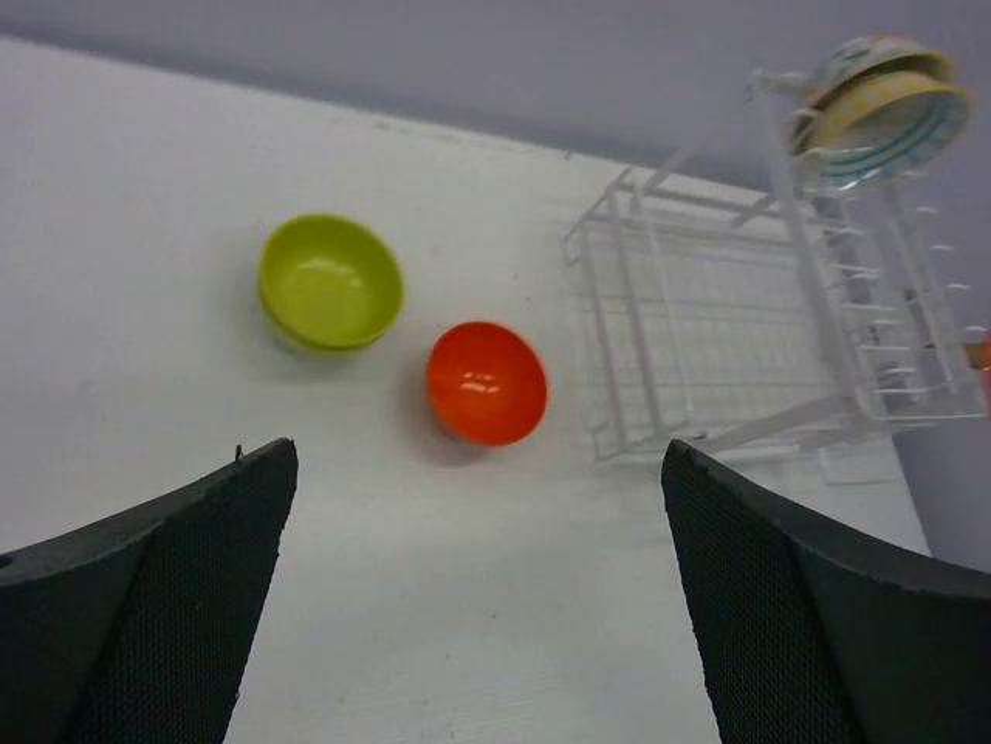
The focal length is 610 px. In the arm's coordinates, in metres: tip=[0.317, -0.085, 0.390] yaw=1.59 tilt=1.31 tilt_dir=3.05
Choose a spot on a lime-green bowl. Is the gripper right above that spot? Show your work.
Lime-green bowl: at (332, 282)
Where the gripper would land: (292, 603)
Gap right in the image ≈ -0.009 m, ignoring height (the point only appears right of the landing spot because of the viewpoint)
Gap up in the image ≈ 0.254 m
Image right, in the arm's axes = (cos(yaw), sin(yaw)) = (cos(1.59), sin(1.59)) = (-0.019, 1.000)
Image up, in the arm's axes = (-sin(yaw), cos(yaw)) = (-1.000, -0.019)
Move = gap right · image right + gap up · image up = -0.009 · (-0.019, 1.000) + 0.254 · (-1.000, -0.019) = (-0.254, -0.014) m
New position = tip + move = (0.317, -0.085) + (-0.254, -0.014) = (0.063, -0.099) m
Length of the move = √((-0.254)² + (-0.014)²) = 0.254 m
Lined up (within 0.02 m)? 0.254 ≥ 0.02, so no
